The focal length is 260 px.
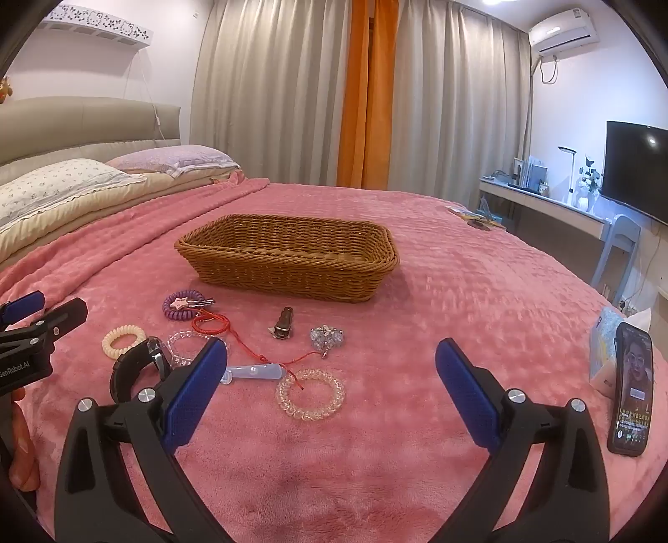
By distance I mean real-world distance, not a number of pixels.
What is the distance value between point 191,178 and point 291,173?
3.871 feet

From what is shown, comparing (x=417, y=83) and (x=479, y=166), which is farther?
(x=479, y=166)

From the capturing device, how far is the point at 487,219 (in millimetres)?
977

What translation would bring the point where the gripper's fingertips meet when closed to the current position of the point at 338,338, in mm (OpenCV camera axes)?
(4, 27, 108)

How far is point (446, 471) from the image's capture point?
0.388 ft

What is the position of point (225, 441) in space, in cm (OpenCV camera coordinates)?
(-7.2, 11.3, 13.4)

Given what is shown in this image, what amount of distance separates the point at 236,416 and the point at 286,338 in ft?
0.32

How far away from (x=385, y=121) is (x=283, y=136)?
850 millimetres

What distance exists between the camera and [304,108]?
177.8 centimetres

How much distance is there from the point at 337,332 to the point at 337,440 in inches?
4.39

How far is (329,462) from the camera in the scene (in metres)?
0.13

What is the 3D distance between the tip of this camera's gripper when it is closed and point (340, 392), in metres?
0.08

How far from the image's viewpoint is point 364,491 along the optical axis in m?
0.11

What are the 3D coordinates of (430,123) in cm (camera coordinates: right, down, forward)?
(81.5, -124.0, 179.3)

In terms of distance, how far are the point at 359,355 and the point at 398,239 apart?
1.272ft

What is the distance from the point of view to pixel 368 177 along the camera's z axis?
2.00m

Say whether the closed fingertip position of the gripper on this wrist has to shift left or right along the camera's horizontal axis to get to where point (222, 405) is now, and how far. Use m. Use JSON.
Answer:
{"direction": "left", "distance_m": 0.083}

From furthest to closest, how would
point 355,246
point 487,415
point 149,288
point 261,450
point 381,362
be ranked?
point 355,246 > point 149,288 > point 381,362 > point 261,450 > point 487,415

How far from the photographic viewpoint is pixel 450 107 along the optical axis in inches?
67.06

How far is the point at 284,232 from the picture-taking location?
44.2 centimetres

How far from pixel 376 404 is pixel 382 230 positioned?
284 millimetres

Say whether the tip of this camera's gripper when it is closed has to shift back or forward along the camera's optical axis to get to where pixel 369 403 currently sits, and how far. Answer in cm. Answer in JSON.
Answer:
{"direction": "forward", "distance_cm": 4.9}

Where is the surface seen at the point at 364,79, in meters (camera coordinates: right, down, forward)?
(0.253, -1.549, 1.650)

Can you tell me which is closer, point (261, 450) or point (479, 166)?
point (261, 450)

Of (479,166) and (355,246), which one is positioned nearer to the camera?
(355,246)

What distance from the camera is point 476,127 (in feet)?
5.71

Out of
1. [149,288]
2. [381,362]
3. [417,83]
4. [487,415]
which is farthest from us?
[417,83]
